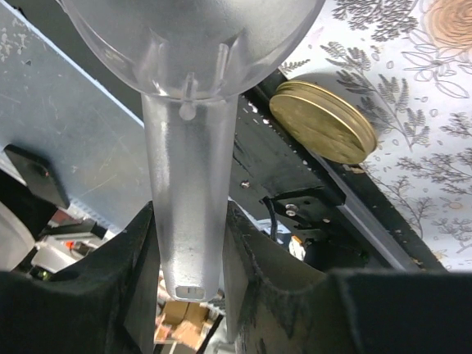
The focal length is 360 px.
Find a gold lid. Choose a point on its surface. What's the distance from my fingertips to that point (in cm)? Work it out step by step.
Where the fingertips would meet: at (191, 205), depth ≈ 14.9 cm
Gold lid: at (322, 120), depth ≈ 24.7 cm
Ahead = object depth - fingertip depth = 24.7 - 14.9 = 9.8 cm
Right of the fingertips ≈ 9.1 cm
Down from the fingertips ≈ -4.7 cm
Distance = sqrt(ahead^2 + right^2 + down^2) = sqrt(9.8^2 + 9.1^2 + (-4.7)^2) = 14.2 cm
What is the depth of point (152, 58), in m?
0.078
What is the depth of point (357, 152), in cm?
25.1
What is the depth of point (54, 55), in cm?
33.4
